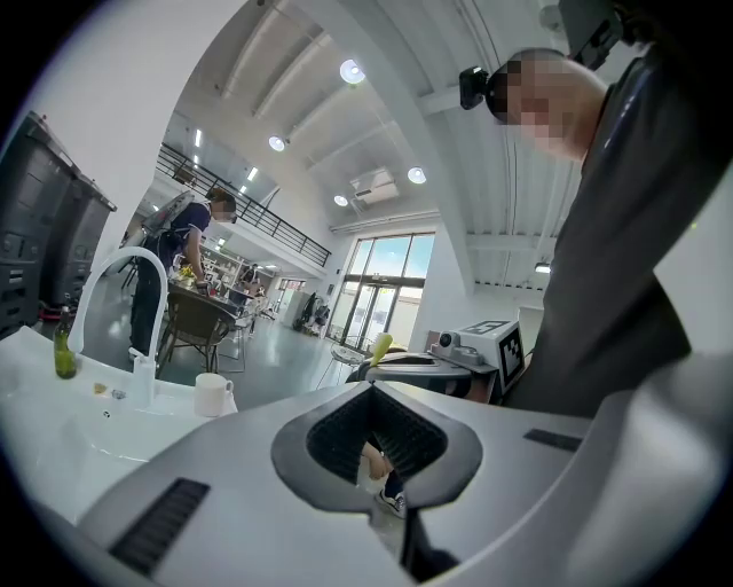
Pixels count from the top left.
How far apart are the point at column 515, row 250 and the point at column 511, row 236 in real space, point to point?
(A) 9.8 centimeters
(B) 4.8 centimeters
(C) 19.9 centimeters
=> C
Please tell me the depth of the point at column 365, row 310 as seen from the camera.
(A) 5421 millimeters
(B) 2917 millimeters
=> A
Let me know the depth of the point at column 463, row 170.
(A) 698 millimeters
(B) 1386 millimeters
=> B
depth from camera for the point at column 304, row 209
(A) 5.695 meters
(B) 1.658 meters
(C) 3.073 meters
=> A
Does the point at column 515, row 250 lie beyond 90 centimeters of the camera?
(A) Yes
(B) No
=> A
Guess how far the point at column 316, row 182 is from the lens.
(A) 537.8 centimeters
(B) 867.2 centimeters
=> A
